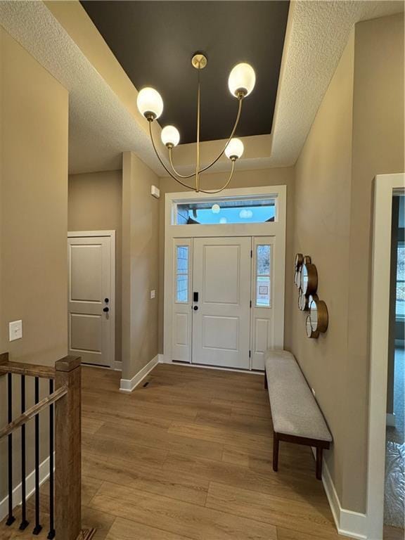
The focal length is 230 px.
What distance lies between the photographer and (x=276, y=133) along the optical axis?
2391 mm

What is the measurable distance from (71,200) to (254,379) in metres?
3.80

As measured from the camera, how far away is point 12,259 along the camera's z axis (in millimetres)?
1452

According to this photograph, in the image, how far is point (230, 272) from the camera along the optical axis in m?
3.39

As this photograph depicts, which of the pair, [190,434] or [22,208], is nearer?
[22,208]

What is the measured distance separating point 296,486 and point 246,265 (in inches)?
92.5

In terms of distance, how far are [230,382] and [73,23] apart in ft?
12.1

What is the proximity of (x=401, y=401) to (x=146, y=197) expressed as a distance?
4008 millimetres

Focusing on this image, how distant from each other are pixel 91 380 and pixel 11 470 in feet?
5.73

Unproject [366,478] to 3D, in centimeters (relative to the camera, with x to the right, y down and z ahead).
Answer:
(95, 120, 131)

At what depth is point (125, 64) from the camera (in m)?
1.97

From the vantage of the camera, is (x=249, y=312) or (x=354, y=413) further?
(x=249, y=312)

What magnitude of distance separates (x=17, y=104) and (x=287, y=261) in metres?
3.08

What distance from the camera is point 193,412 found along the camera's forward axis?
242 cm

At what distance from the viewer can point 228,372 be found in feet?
11.0

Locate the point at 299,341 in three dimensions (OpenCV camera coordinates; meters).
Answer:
(1.14, 0.83, 2.65)

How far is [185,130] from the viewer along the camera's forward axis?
286 centimetres

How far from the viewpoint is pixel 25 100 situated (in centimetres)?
150

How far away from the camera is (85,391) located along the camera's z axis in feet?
9.21

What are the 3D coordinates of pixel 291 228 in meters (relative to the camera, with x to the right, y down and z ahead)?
(1.24, -0.57, 3.15)

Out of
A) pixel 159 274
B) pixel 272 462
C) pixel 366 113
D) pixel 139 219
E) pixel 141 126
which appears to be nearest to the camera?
pixel 366 113

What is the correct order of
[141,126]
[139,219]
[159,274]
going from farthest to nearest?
[159,274] > [139,219] > [141,126]

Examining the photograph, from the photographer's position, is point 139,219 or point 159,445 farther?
point 139,219
